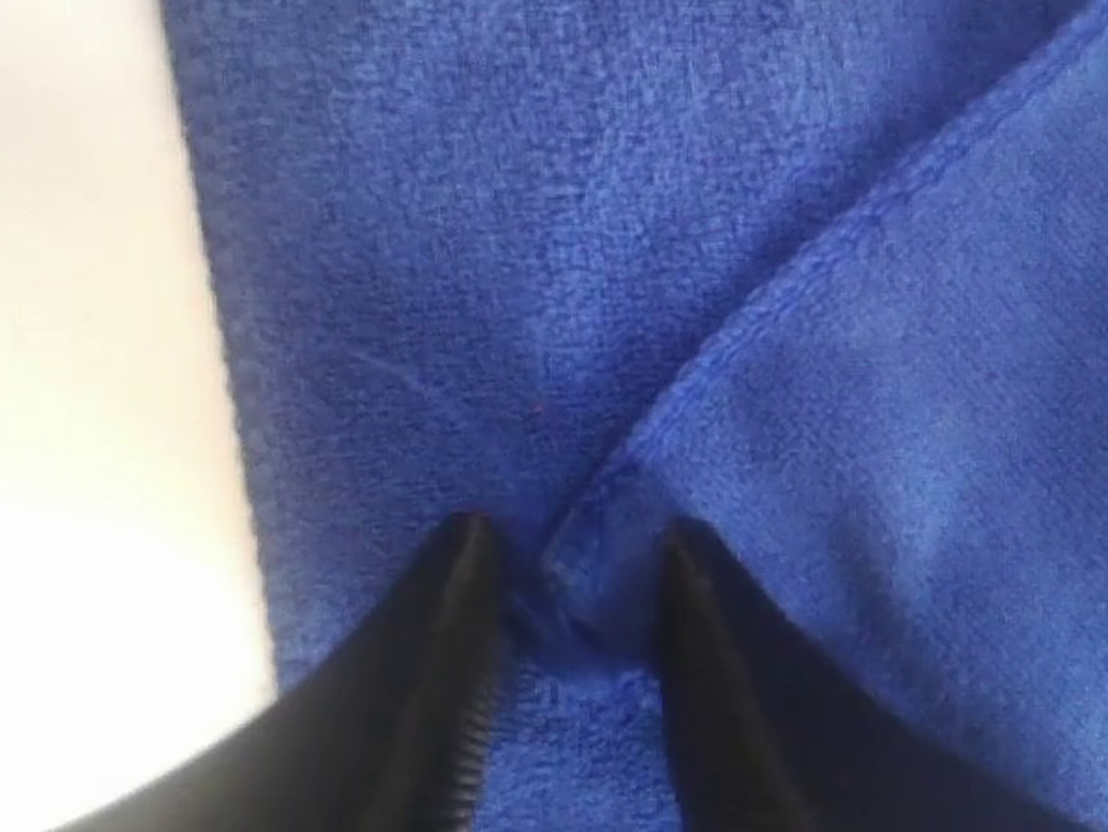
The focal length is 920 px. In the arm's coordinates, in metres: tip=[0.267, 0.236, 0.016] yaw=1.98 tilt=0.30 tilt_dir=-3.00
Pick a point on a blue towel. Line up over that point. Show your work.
Blue towel: pixel (504, 217)
Where the gripper would land: (569, 584)
Error right in the picture ~ -0.008 m
Error up in the picture ~ 0.048 m
Picture right, in the arm's axes = (cos(yaw), sin(yaw)) = (cos(1.98), sin(1.98)) = (-0.398, 0.917)
Picture up, in the arm's axes = (-sin(yaw), cos(yaw)) = (-0.917, -0.398)
Move = error right * picture right + error up * picture up = -0.008 * (-0.398, 0.917) + 0.048 * (-0.917, -0.398) = (-0.041, -0.026) m
Target = tip + move = (0.267, 0.236) + (-0.041, -0.026) = (0.226, 0.210) m
Length of the move = sqrt((-0.041)**2 + (-0.026)**2) = 0.049 m
Already lined up (within 0.02 m)? 0.049 >= 0.02, so no
